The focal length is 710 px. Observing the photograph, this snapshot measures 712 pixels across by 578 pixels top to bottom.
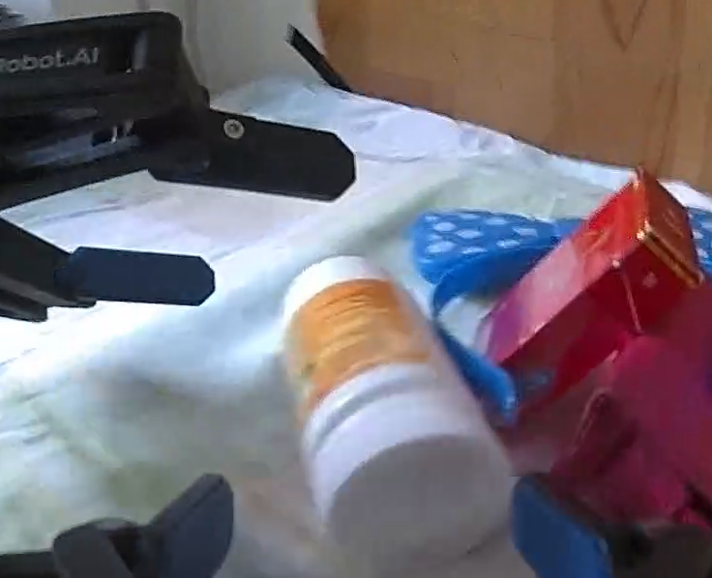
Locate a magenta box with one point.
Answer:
[685,421]

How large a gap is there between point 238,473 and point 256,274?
0.428 feet

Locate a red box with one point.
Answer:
(608, 276)

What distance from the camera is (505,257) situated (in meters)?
0.26

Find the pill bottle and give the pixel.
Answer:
[385,402]

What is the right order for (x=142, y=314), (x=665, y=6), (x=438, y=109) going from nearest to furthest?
(x=142, y=314) < (x=665, y=6) < (x=438, y=109)

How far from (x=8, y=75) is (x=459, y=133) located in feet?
1.37

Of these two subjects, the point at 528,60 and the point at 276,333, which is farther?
the point at 528,60

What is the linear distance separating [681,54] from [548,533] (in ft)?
1.21

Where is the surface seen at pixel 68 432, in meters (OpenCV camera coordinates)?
(-0.097, 0.047, 0.224)

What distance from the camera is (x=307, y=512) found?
19.6cm

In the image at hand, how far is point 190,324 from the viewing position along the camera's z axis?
0.29 m

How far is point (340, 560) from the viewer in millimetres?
180

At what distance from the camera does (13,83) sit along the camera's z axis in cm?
9.9

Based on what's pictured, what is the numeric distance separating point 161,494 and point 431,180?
26.2 centimetres

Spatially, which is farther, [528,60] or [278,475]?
[528,60]

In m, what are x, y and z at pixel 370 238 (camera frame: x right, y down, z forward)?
(0.007, -0.025, 0.347)

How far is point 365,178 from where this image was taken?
0.44 meters

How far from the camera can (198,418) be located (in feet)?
0.76

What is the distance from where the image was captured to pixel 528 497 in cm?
11.4
